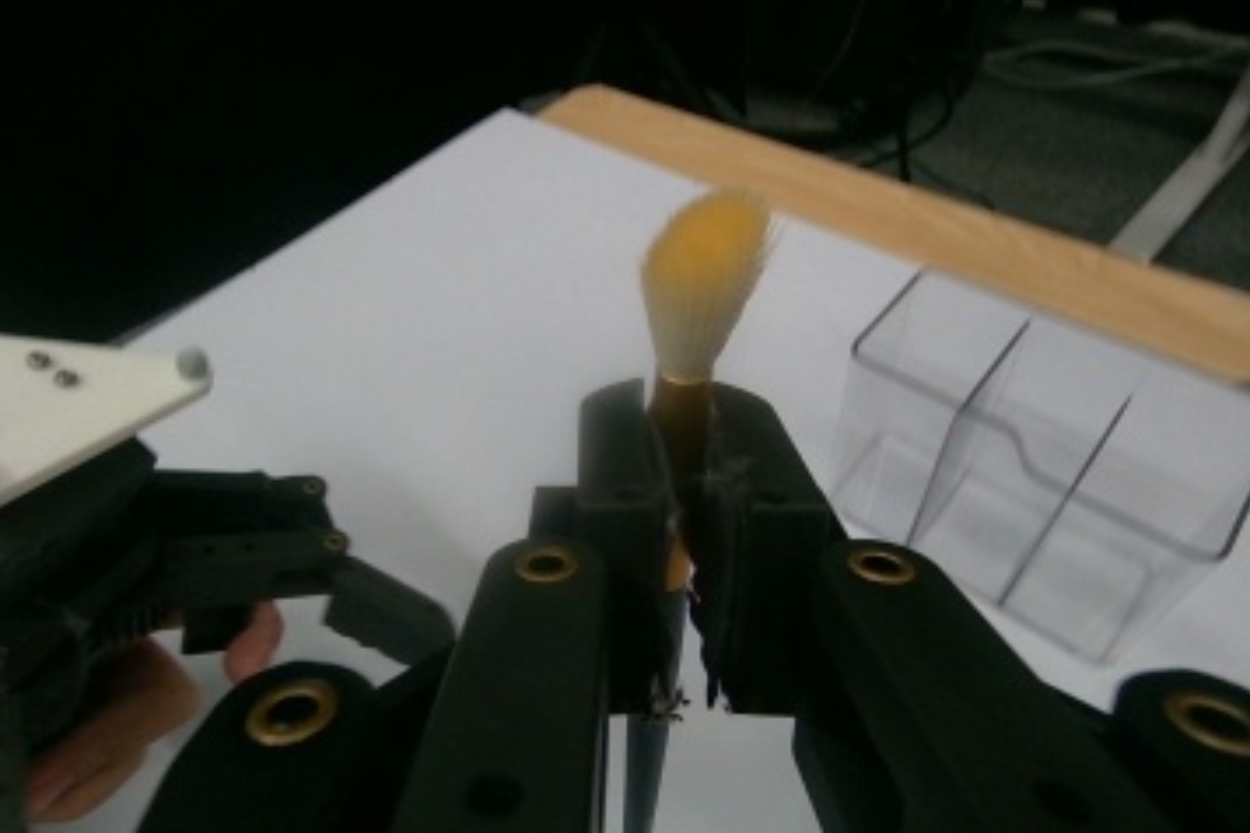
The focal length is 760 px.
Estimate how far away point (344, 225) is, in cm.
54.9
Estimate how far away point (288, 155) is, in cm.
111.5
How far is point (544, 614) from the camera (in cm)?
6.6
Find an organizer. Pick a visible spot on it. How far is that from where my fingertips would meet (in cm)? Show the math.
Where the fingertips would meet: at (653, 456), depth ≈ 11.2 cm
Organizer: at (1066, 509), depth ≈ 25.1 cm
Forward = object depth - fingertip depth = 25.1 - 11.2 = 13.9 cm
Right of the fingertips ≈ 14.8 cm
Down from the fingertips ≈ 2.6 cm
Distance = sqrt(forward^2 + right^2 + down^2) = sqrt(13.9^2 + 14.8^2 + 2.6^2) = 20.5 cm
